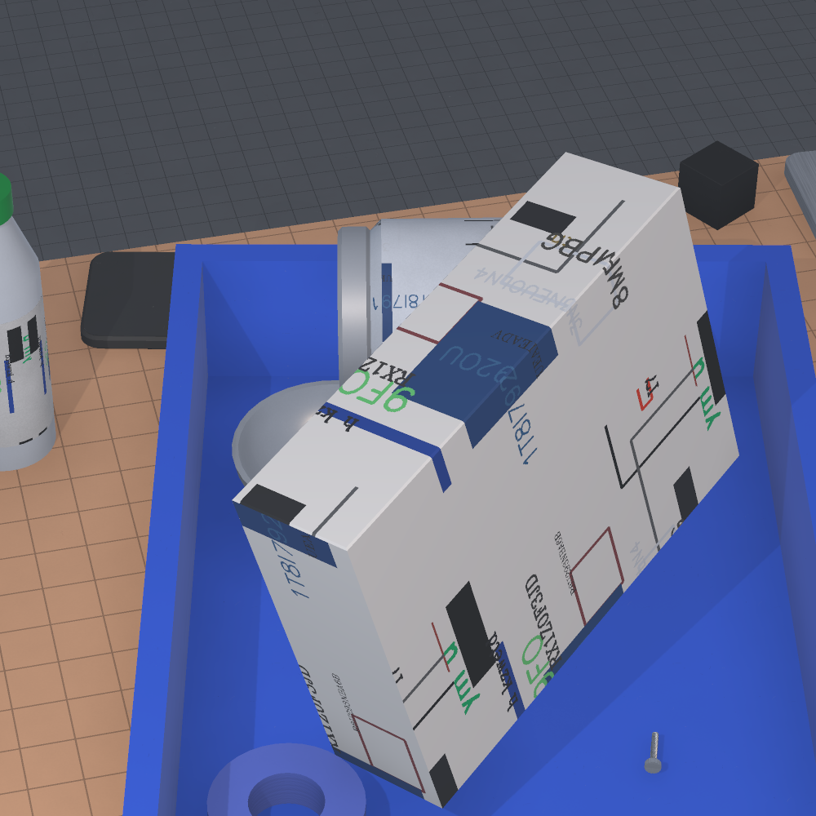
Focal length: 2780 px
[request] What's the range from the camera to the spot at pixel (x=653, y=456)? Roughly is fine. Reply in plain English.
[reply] The spot at pixel (x=653, y=456) sits 47 inches from the camera.
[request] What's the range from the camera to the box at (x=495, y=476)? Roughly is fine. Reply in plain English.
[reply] The box at (x=495, y=476) sits 43 inches from the camera.
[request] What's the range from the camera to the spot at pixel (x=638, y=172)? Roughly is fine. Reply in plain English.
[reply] The spot at pixel (x=638, y=172) sits 115 inches from the camera.
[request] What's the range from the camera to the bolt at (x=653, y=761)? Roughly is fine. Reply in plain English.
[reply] The bolt at (x=653, y=761) sits 47 inches from the camera.
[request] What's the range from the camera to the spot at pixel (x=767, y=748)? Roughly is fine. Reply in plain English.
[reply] The spot at pixel (x=767, y=748) sits 47 inches from the camera.
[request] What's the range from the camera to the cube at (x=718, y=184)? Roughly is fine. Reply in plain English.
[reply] The cube at (x=718, y=184) sits 58 inches from the camera.
